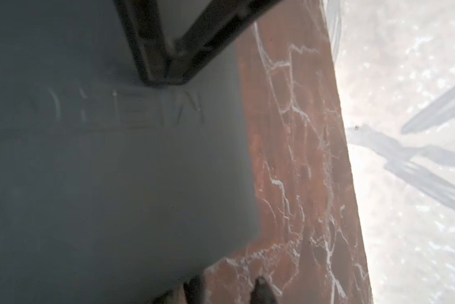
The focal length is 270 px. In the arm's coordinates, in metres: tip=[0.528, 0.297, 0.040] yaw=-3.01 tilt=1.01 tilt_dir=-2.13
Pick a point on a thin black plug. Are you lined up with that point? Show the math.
Thin black plug: pixel (194, 302)
Where the gripper would land, going straight down: (201, 288)
Offset right in the image ≈ 0.000 m
Offset up in the image ≈ -0.005 m
Image right, in the arm's axes = (cos(yaw), sin(yaw)) = (cos(-3.01), sin(-3.01)) = (-0.991, -0.131)
Image up, in the arm's axes = (-sin(yaw), cos(yaw)) = (0.131, -0.991)
Move = offset right × image right + offset up × image up = 0.000 × (-0.991, -0.131) + (-0.005) × (0.131, -0.991) = (-0.001, 0.005) m
Target = tip + move = (0.528, 0.297) + (-0.001, 0.005) = (0.527, 0.302) m
Distance to move = √((-0.001)² + 0.005²) = 0.005 m
Lined up (within 0.02 m)? 0.005 < 0.02, so yes
